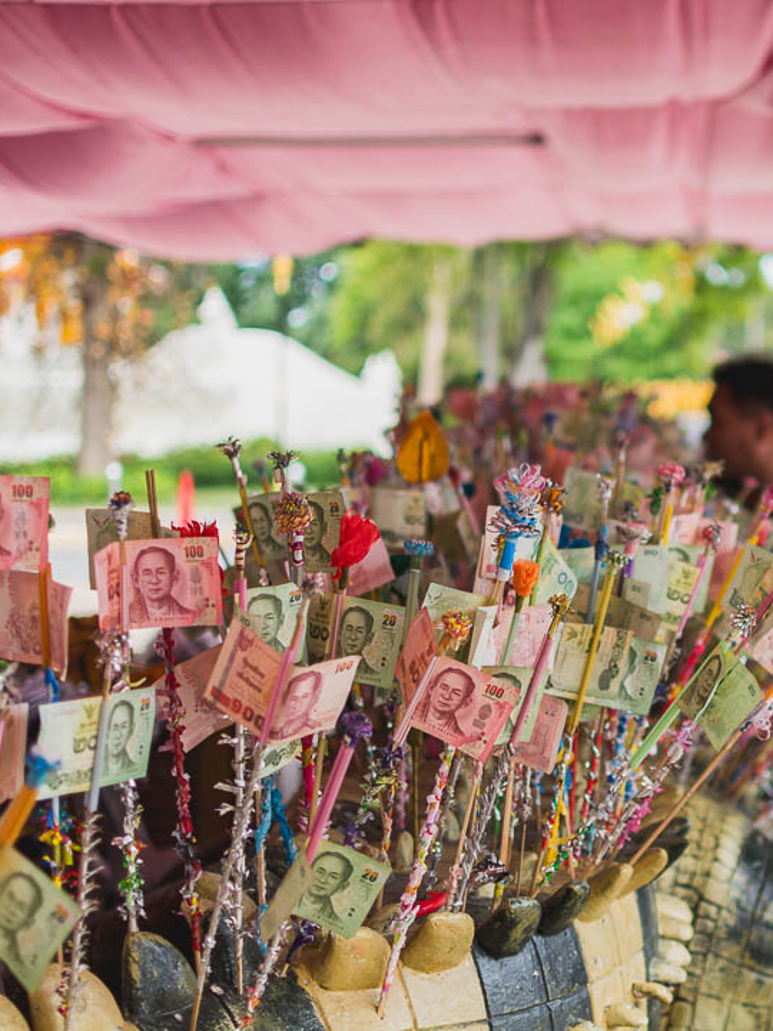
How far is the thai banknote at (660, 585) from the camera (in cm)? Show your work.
Opposite edges: (630, 568), (708, 567)
Actual span ≈ 11.0 cm
Apparent span = sqrt((708 - 630)^2 + (568 - 567)^2) = 78 px
Focal length ≈ 1080 px
Depth = focal length * actual span / apparent span = 1080 * 11.0 / 78 = 152.3 cm
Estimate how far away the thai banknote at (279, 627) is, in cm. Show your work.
Opposite edges: (297, 587), (297, 661)
Actual span ≈ 8.3 cm
Apparent span = 661 - 587 = 74 px
Depth = focal length * actual span / apparent span = 1080 * 8.3 / 74 = 121.1 cm
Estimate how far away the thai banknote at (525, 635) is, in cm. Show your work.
Opposite edges: (473, 630), (547, 630)
Actual span ≈ 8.8 cm
Apparent span = 547 - 473 = 74 px
Depth = focal length * actual span / apparent span = 1080 * 8.8 / 74 = 128.4 cm
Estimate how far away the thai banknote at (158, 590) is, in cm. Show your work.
Opposite edges: (95, 584), (221, 584)
Actual span ≈ 14.2 cm
Apparent span = 221 - 95 = 126 px
Depth = focal length * actual span / apparent span = 1080 * 14.2 / 126 = 121.7 cm
